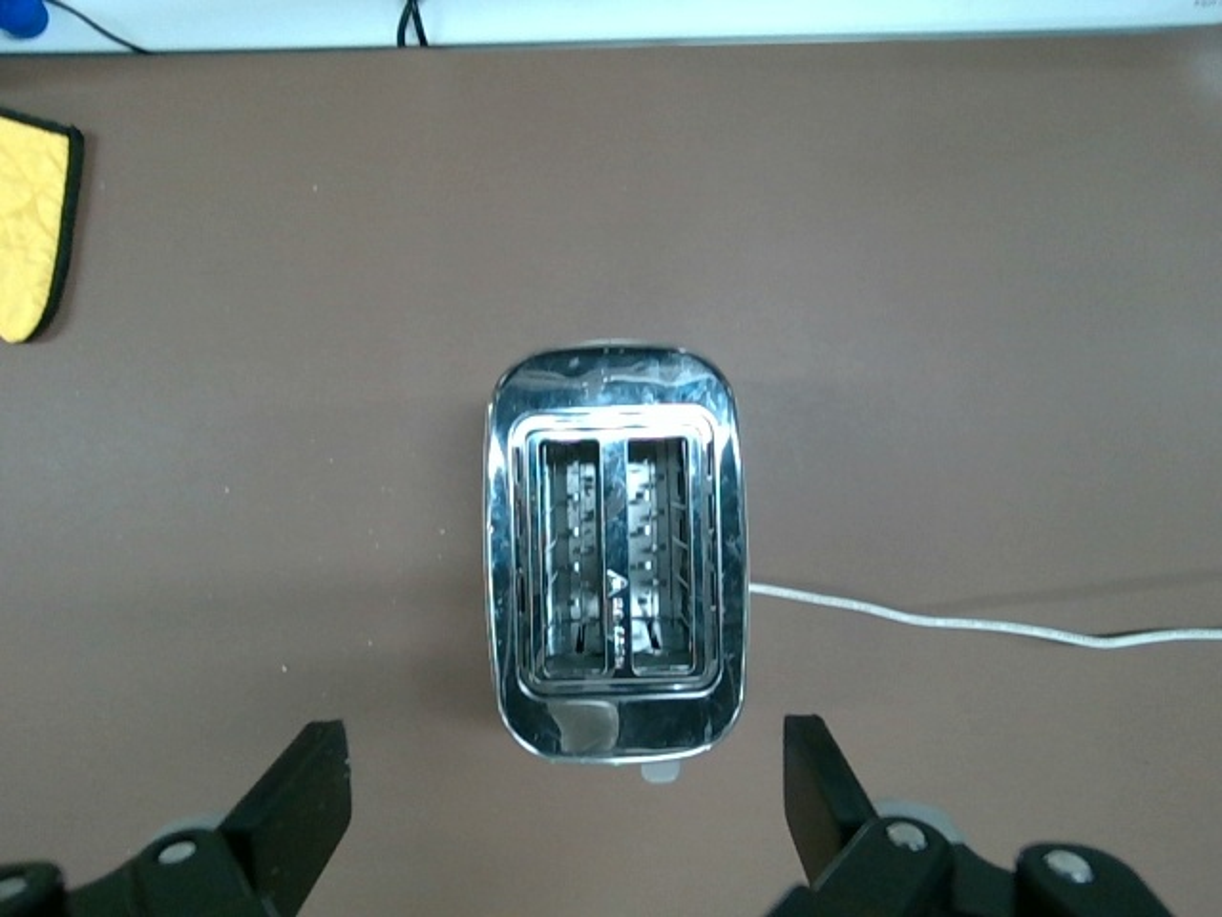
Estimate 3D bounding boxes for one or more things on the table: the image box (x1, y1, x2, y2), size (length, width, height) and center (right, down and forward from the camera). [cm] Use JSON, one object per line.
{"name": "silver toaster", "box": [485, 342, 748, 764], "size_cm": [24.4, 14.9, 18.5], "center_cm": [0.2, 5.8, 52.2]}

